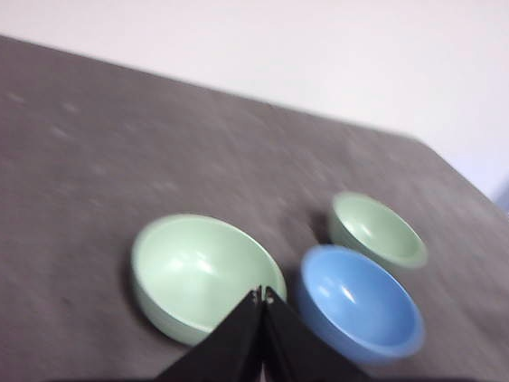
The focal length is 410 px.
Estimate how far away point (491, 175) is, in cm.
143.1
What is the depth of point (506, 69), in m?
1.120
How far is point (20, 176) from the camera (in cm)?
43.0
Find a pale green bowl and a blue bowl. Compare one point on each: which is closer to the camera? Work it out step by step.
Pale green bowl: pixel (202, 273), depth ≈ 42.1 cm
Blue bowl: pixel (361, 303), depth ≈ 48.5 cm
Compare the depths: 42.1 < 48.5
Closer to the camera: pale green bowl
